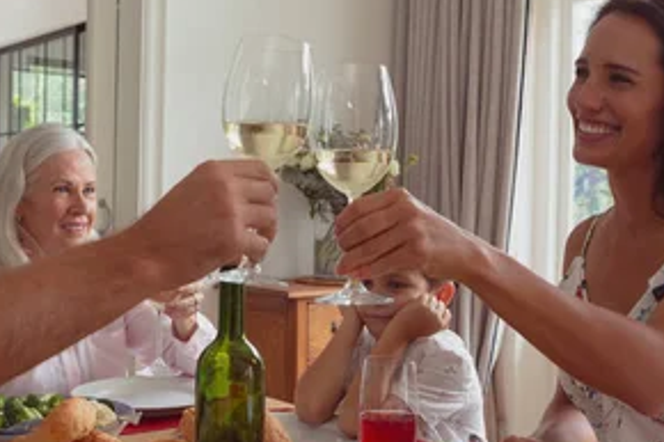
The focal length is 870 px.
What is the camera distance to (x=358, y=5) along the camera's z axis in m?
3.83

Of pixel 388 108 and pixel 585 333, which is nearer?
pixel 388 108

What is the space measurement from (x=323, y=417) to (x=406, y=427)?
382 mm

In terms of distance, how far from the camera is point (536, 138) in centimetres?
381

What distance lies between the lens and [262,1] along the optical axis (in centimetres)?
345

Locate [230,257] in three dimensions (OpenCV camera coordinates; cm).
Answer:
(-10, 4, 84)

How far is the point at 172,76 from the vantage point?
124 inches

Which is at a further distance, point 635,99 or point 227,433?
point 635,99

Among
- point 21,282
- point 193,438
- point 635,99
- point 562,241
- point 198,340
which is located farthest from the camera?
point 562,241

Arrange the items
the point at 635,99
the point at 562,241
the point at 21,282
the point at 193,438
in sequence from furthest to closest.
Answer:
the point at 562,241 > the point at 635,99 > the point at 193,438 > the point at 21,282

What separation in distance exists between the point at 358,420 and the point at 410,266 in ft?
1.55

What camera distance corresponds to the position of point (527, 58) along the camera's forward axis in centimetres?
362

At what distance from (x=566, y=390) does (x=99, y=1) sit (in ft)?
7.50

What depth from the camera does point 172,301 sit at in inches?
75.6

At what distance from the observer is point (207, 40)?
3.25 m

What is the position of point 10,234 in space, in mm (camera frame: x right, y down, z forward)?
(-821, 35, 2212)

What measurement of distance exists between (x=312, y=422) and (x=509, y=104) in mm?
2227

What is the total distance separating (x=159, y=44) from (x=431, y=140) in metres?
1.26

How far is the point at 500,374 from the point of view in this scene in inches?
145

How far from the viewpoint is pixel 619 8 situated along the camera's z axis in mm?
1594

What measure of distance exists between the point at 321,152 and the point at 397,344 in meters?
1.01

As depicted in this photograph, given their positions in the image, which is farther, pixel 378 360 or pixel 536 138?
pixel 536 138

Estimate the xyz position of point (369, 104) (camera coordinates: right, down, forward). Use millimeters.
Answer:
(43, -132, 985)
